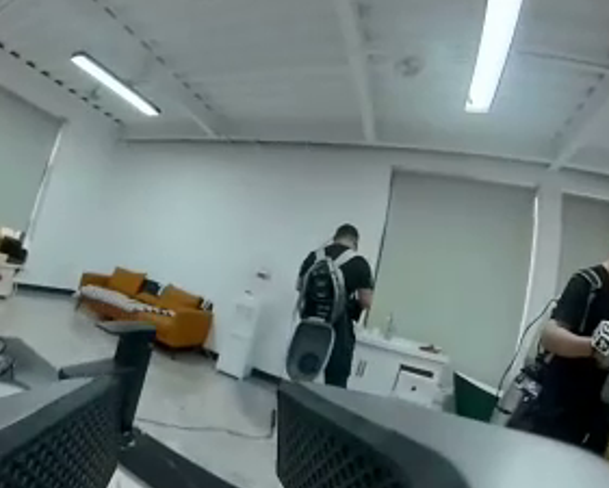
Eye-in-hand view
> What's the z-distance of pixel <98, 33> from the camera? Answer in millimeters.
2093
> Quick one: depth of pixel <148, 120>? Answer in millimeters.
4277
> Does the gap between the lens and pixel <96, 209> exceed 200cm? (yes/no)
Yes
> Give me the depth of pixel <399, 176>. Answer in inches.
151.3
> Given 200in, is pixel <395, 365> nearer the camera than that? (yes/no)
Yes
